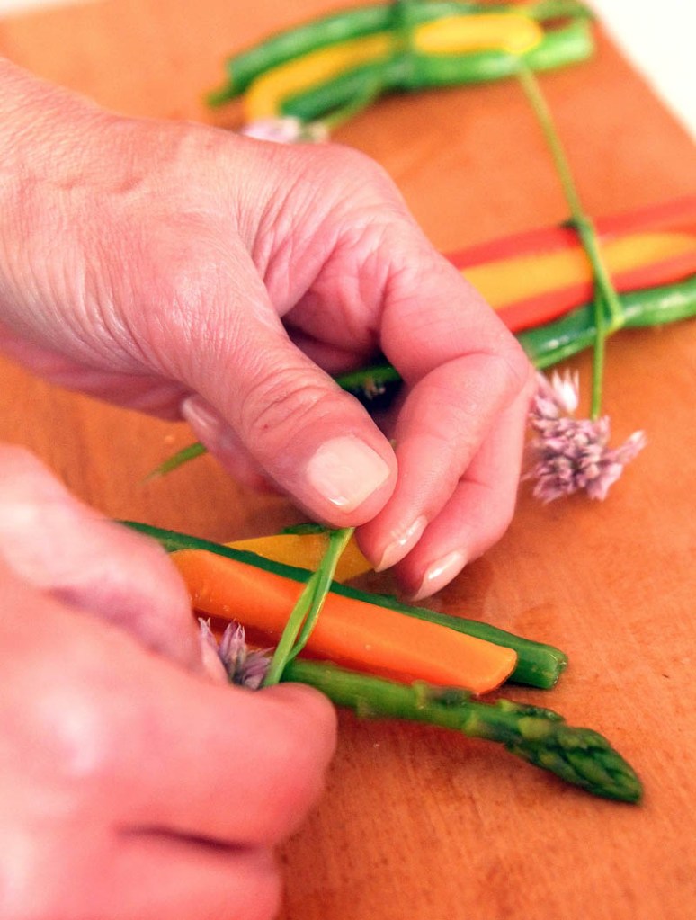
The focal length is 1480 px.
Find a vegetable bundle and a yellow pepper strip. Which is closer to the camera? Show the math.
Vegetable bundle: at (398, 658), depth ≈ 25.5 cm
Yellow pepper strip: at (384, 46), depth ≈ 44.5 cm
Depths: 25.5 < 44.5
Answer: vegetable bundle
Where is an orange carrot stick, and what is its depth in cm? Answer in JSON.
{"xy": [344, 627], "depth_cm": 25.9}
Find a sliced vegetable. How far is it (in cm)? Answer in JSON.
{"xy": [525, 649], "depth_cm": 26.2}
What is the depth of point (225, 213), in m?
0.287
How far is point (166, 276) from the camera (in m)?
0.271
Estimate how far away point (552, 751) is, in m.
0.245
